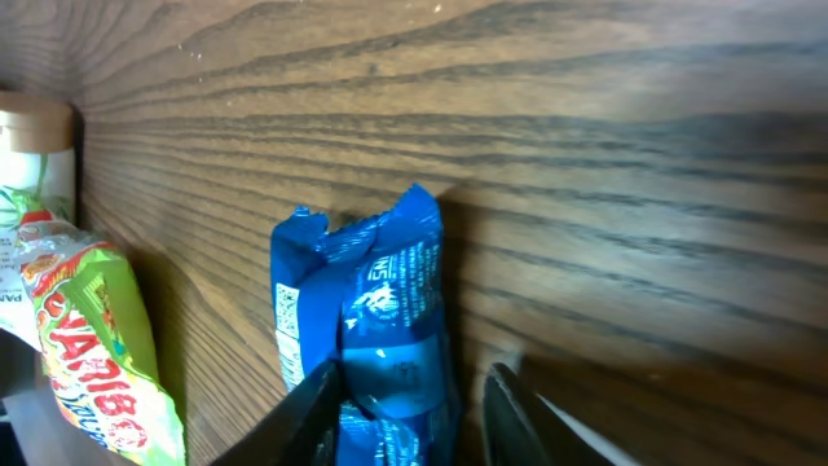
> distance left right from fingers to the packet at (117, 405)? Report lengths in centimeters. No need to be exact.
Looks like 16 centimeters to the left.
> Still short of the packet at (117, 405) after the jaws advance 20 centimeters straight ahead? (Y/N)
N
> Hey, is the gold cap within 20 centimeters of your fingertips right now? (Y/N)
N
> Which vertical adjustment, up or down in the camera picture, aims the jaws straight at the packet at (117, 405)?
Camera frame says down.
